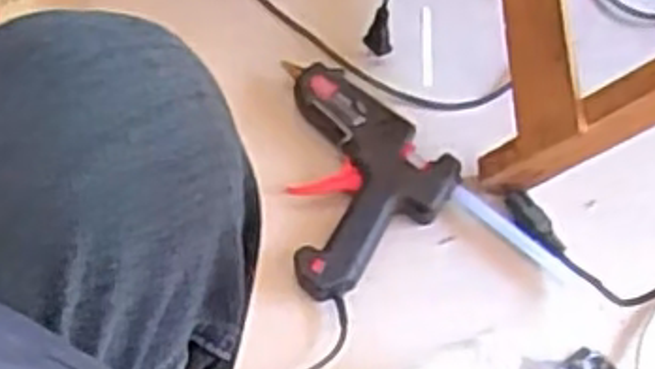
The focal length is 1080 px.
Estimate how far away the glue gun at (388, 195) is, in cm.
89.5
